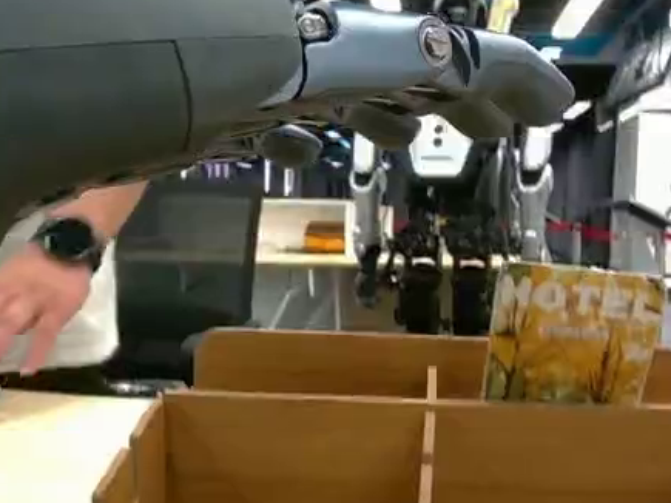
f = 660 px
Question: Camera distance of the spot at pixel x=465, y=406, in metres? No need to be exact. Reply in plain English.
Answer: From the lens, the spot at pixel x=465, y=406 is about 0.20 m away.

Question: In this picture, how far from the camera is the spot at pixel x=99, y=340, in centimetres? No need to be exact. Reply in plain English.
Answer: The z-distance from the camera to the spot at pixel x=99, y=340 is 70 cm.

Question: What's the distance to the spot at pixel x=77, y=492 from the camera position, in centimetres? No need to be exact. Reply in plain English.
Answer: The depth of the spot at pixel x=77, y=492 is 43 cm.

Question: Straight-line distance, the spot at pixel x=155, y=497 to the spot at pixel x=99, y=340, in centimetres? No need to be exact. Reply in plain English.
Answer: The spot at pixel x=99, y=340 lies at a distance from the spot at pixel x=155, y=497 of about 51 cm.

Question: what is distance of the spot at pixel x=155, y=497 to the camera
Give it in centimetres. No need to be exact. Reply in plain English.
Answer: The distance between the lens and the spot at pixel x=155, y=497 is 22 cm.

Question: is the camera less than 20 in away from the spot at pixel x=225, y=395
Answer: yes

